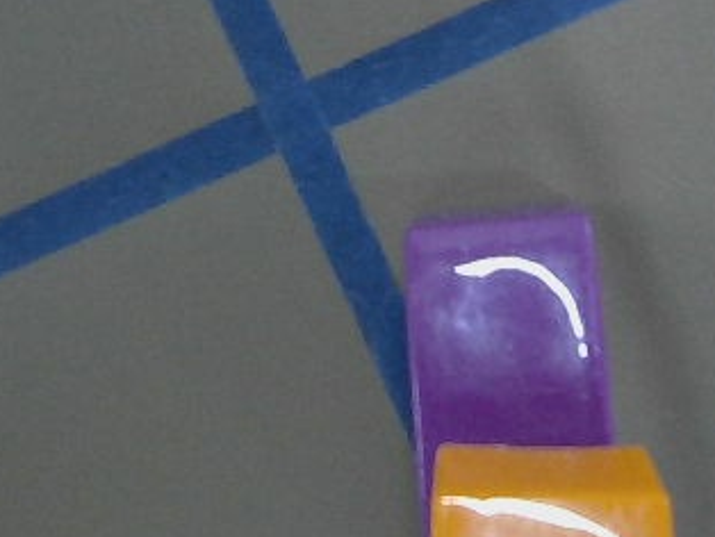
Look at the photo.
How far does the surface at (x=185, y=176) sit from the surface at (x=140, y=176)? Close to 0.9 cm.
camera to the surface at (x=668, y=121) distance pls About 18.8 cm.
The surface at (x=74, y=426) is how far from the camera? Roughly 21.0 cm from the viewpoint.
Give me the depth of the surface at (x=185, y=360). It's roughly 20.5 cm from the lens.
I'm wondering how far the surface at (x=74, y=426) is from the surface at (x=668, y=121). About 12.6 cm apart.
